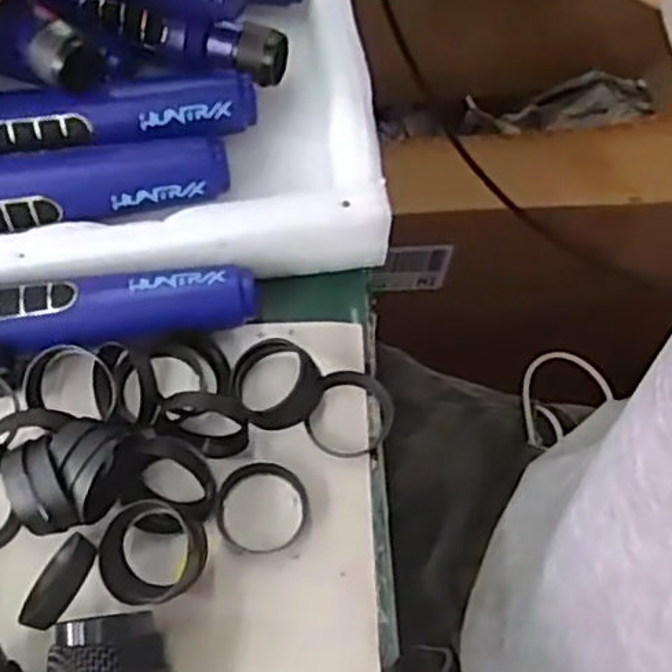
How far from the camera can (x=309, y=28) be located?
0.48 metres

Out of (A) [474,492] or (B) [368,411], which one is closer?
(B) [368,411]

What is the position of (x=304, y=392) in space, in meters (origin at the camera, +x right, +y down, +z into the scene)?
(-0.015, 0.028, 0.397)

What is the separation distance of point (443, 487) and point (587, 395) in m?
0.13

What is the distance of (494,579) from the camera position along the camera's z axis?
45.1 centimetres

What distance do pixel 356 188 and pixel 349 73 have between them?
0.08 m

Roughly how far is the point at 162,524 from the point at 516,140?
54.8 cm

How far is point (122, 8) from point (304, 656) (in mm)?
348

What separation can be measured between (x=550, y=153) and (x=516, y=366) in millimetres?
234

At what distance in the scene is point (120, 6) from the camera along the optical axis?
454 millimetres

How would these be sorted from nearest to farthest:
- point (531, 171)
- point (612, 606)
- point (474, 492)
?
point (612, 606)
point (474, 492)
point (531, 171)

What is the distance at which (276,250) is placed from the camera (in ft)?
1.37

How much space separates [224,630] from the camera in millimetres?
356

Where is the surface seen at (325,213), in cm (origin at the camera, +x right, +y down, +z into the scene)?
(-0.5, -6.0, 41.2)

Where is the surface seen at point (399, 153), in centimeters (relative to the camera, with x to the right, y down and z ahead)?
(5.7, -16.3, 74.9)

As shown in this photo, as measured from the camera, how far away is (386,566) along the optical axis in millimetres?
373

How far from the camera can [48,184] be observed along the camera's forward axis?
1.320 ft

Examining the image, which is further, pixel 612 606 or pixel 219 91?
pixel 219 91

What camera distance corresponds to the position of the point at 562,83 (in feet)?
3.02

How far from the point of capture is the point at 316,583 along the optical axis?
14.44 inches

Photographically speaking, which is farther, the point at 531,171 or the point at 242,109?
the point at 531,171

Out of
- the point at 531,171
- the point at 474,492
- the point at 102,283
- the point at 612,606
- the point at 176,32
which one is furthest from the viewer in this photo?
the point at 531,171

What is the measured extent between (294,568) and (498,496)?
7.94 inches
